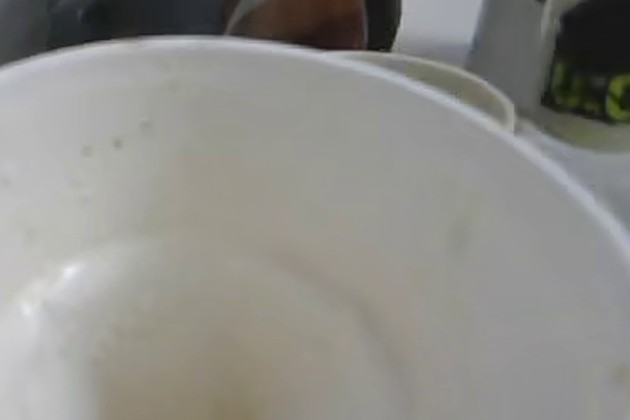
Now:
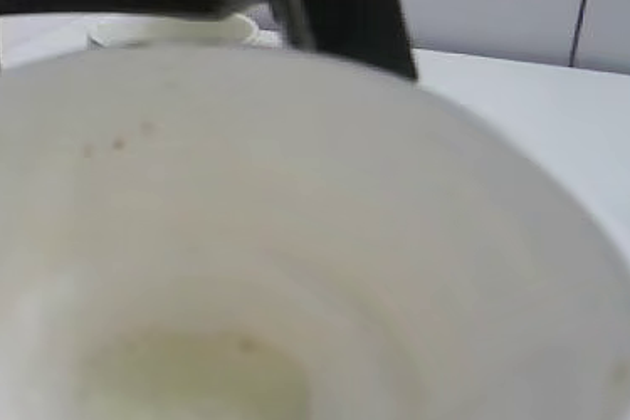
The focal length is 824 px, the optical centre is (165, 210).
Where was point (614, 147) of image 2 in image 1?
out of view
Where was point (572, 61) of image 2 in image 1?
out of view
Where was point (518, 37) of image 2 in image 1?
out of view
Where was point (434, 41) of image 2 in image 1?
out of view
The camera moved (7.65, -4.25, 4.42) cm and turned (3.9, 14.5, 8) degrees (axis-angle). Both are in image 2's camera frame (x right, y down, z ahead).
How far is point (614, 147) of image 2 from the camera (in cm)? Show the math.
In image 1: out of view, so can't triangulate
Depth ≈ 45.6 cm
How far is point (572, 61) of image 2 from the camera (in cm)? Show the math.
In image 1: out of view, so can't triangulate
Depth ≈ 61.8 cm
